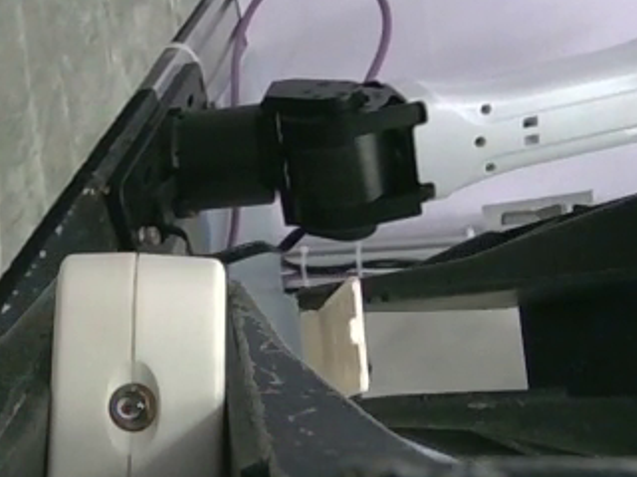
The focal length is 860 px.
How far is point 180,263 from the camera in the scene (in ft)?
0.32

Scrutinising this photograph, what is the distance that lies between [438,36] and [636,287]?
0.57 m

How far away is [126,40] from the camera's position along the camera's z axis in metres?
0.49

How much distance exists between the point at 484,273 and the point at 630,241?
0.03m

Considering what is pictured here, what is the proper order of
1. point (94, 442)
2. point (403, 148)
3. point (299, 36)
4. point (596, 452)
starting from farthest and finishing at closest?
point (299, 36) > point (403, 148) > point (596, 452) > point (94, 442)

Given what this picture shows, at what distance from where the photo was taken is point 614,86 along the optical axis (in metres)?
0.50

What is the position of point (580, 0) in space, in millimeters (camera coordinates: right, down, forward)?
(212, -197, 732)

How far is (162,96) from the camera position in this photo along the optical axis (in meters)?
0.54

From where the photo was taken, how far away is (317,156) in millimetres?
477

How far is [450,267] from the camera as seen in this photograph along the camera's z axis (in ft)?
0.71

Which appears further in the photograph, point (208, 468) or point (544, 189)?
point (544, 189)

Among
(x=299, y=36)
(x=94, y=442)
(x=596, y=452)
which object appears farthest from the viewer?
(x=299, y=36)

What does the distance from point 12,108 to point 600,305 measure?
24.2 centimetres

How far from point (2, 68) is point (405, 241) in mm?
557

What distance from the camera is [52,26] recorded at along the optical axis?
393mm

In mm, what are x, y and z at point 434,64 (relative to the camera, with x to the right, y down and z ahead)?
(100, -155, 777)

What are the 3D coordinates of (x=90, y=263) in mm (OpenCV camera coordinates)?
(-26, 3, 97)

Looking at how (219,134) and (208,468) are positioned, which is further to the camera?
(219,134)

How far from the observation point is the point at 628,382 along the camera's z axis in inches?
9.06

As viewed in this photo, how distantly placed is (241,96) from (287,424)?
68.5 centimetres

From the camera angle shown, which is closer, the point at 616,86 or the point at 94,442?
the point at 94,442

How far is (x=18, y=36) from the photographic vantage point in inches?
14.12

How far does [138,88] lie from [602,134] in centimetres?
26.8
